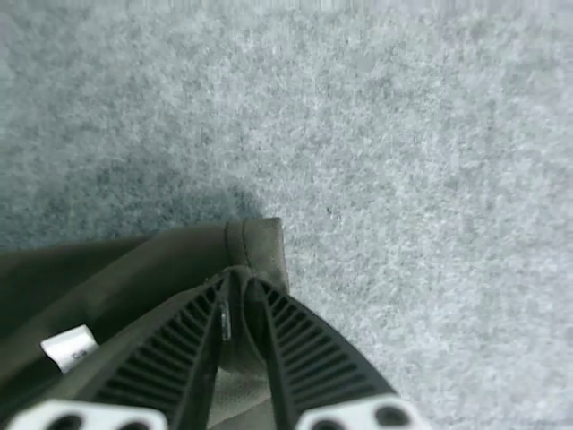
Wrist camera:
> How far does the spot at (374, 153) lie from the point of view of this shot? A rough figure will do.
The camera is 17 centimeters from the spot at (374, 153).
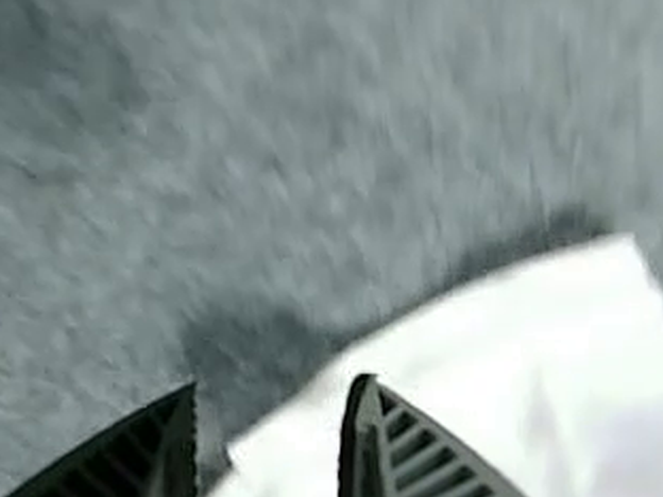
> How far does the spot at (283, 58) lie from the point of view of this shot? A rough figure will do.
The camera is 21 centimeters from the spot at (283, 58).
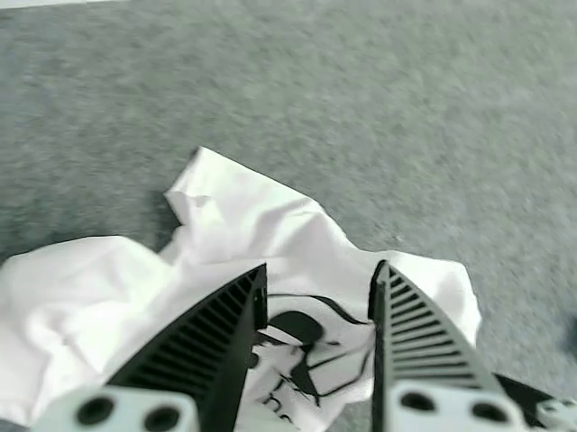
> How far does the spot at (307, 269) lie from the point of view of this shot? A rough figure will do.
The camera is 31 centimeters from the spot at (307, 269).
